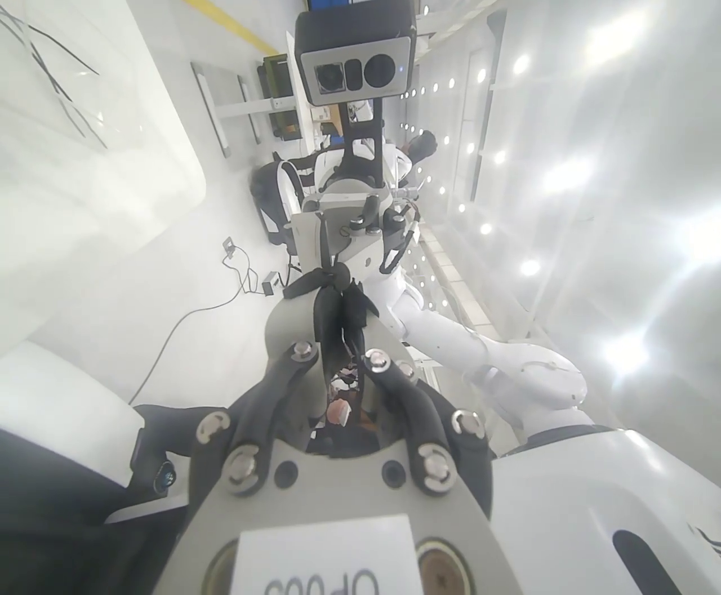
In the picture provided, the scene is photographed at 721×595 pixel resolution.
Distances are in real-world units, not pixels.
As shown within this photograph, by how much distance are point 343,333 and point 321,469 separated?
71 mm

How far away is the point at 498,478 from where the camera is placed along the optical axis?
292 millimetres

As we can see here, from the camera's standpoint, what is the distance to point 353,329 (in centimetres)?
11.5

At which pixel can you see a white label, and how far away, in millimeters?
(326, 555), 46 millimeters

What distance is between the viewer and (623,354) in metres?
3.099

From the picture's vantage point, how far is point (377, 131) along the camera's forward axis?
204 mm

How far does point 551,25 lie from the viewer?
339.2 centimetres

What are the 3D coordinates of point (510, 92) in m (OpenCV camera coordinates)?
(2.720, -3.376, 4.168)

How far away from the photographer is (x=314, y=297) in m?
0.118

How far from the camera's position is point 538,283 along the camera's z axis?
4147 mm

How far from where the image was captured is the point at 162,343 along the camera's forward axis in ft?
3.687

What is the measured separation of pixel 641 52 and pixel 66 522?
501.6cm

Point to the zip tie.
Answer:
(324, 236)

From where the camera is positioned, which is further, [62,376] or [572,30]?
[572,30]

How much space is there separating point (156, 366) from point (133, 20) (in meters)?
1.145

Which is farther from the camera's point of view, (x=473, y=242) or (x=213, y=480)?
(x=473, y=242)

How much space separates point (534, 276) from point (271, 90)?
15.080ft

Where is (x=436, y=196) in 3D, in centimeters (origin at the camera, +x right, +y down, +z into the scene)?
(230.9, -254.2, 643.2)

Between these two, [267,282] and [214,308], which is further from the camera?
[267,282]
